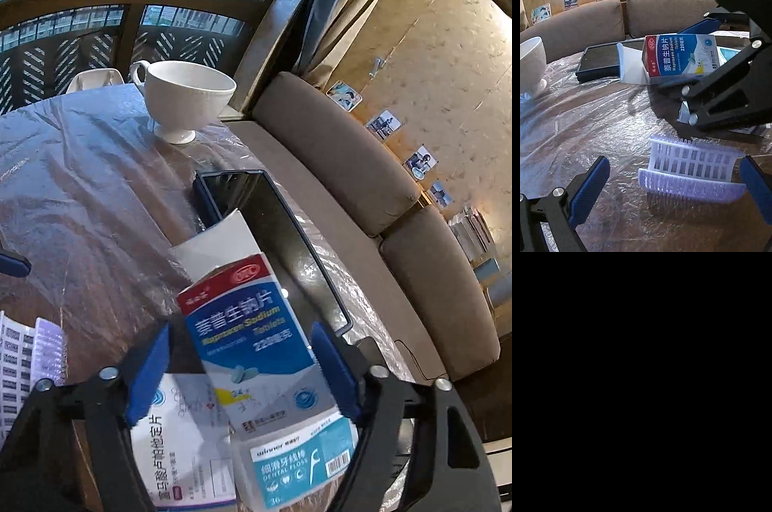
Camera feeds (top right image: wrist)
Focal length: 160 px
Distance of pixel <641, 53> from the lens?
157 millimeters

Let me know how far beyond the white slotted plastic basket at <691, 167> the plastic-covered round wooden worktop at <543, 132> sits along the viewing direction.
63 millimeters

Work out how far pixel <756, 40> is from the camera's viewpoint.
72 millimeters

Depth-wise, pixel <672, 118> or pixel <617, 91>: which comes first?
pixel <672, 118>

